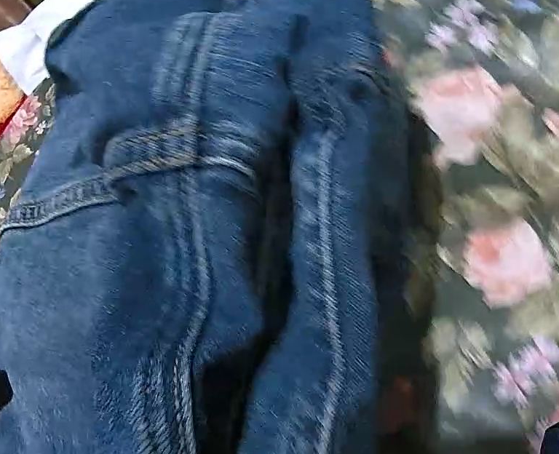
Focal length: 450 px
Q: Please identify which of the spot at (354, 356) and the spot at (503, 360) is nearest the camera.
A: The spot at (354, 356)
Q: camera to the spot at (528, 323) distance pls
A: 131 millimeters
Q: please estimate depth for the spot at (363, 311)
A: 110 millimeters
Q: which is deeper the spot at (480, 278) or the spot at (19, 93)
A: The spot at (19, 93)
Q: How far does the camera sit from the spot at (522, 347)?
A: 128 millimeters
